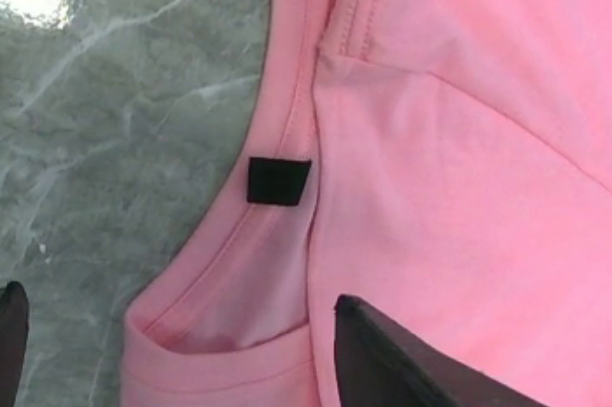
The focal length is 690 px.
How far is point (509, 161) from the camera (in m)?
0.258
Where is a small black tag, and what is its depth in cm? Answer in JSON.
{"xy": [275, 182], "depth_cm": 23.4}
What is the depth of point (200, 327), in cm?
24.4
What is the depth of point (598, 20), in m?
0.256
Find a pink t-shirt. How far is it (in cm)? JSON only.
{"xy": [535, 186], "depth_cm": 26.4}
